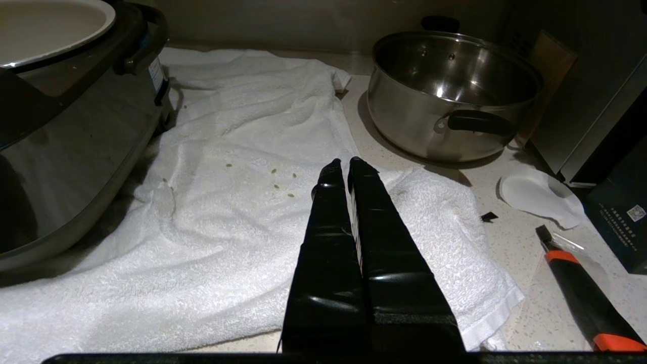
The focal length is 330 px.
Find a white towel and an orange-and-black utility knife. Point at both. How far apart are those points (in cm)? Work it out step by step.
White towel: at (176, 286), depth ≈ 31.3 cm
Orange-and-black utility knife: at (609, 334), depth ≈ 29.0 cm
Gap across the image ≈ 40.1 cm
Depth gap = 31.3 − 29.0 = 2.3 cm
Distance = √(gap across the image² + depth gap²) = √(40.1² + 2.3²) = 40.2 cm
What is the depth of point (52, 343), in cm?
27.0
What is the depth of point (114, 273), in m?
0.317
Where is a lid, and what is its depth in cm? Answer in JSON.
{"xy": [79, 23], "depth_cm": 38.0}
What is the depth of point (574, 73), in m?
0.426
